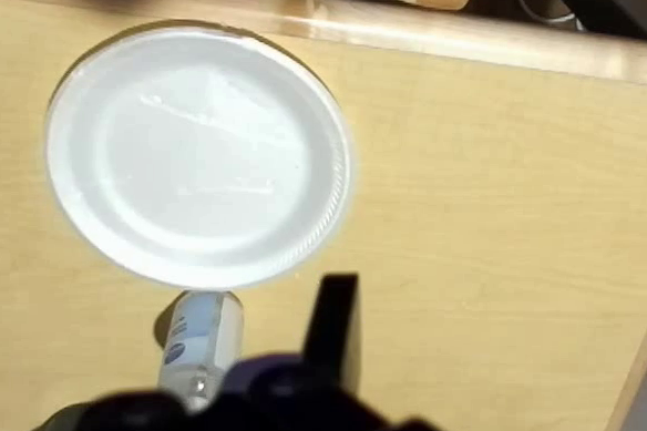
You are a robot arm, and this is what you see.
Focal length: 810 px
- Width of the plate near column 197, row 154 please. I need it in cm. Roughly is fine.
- 22 cm
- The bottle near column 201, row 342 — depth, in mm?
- 616 mm
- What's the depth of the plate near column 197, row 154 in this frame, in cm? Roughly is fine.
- 61 cm
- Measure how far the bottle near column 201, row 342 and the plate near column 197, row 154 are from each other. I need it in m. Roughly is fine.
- 0.14 m
